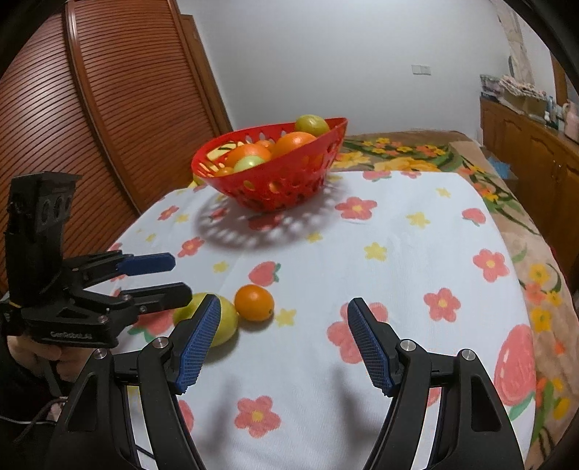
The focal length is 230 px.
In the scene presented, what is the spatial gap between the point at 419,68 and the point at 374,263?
2.084 metres

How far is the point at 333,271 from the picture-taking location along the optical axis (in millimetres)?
213

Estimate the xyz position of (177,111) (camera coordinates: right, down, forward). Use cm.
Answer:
(-57.6, -64.6, 94.0)

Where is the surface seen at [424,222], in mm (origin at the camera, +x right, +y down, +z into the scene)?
(158, -15, 229)

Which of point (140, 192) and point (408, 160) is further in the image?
point (408, 160)

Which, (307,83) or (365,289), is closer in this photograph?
(365,289)

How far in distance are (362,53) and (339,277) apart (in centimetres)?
204.5

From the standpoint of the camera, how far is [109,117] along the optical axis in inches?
23.36

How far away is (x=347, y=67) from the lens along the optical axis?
4.926 ft

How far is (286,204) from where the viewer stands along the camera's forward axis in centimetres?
30.2

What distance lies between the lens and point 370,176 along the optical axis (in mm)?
340

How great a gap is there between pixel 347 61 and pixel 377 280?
2040 mm

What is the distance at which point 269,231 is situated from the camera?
0.290 metres

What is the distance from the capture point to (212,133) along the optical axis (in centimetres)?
121.1

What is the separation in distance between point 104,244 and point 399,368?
0.987 meters

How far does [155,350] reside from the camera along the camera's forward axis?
0.066 meters

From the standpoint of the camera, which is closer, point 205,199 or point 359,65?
point 205,199

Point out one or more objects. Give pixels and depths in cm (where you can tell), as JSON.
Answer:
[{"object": "yellow-green fruit", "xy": [226, 318]}, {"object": "small orange", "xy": [253, 301], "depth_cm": 17.6}, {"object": "slatted wooden door", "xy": [89, 107]}, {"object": "red basket", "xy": [274, 183], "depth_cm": 25.8}, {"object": "flowered bed cover", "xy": [418, 158], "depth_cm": 92.0}]
